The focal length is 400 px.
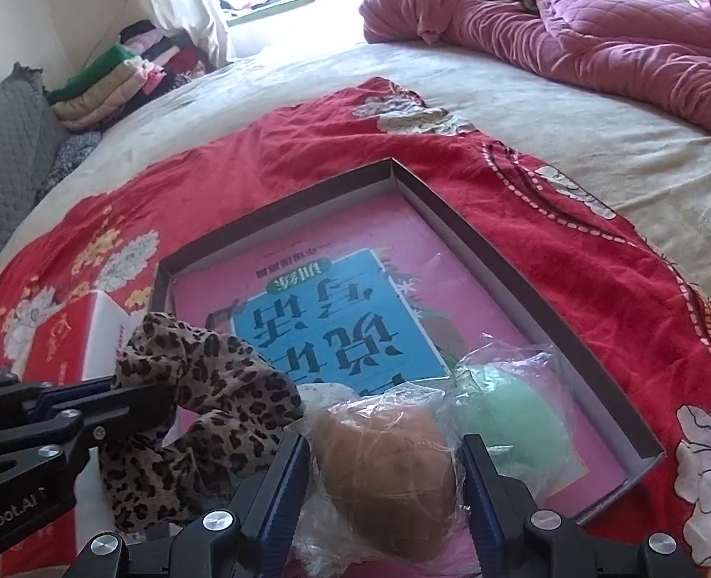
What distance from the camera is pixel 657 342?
0.17 m

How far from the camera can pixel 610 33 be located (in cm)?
44.1

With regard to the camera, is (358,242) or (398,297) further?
(358,242)

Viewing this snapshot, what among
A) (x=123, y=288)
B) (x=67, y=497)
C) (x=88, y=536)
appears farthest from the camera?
(x=123, y=288)

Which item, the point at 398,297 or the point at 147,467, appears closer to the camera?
the point at 147,467

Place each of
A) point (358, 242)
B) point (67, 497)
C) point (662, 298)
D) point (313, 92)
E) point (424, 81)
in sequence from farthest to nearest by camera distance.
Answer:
point (313, 92) → point (424, 81) → point (358, 242) → point (662, 298) → point (67, 497)

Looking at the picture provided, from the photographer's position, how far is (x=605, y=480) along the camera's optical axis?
0.451 feet

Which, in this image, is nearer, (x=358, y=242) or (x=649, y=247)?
(x=649, y=247)

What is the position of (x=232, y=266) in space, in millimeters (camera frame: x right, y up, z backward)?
(-103, 21, -325)

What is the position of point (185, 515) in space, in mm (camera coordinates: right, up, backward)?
(-74, -92, -137)

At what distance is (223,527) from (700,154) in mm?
516

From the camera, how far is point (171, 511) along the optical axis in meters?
0.14

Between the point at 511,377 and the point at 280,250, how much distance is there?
0.743 ft

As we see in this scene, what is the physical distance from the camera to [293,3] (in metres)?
2.25

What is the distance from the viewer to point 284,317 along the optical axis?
0.27 meters

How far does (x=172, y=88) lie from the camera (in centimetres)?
163.1

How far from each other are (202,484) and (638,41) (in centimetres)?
74.0

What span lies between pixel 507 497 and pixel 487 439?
0.169ft

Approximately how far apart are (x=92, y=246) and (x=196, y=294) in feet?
1.09

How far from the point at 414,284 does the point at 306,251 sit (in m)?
0.10

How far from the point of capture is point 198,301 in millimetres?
306

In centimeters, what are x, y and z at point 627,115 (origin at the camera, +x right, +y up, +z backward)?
(34.1, 24.0, -39.3)

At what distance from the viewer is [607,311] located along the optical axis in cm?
20.4
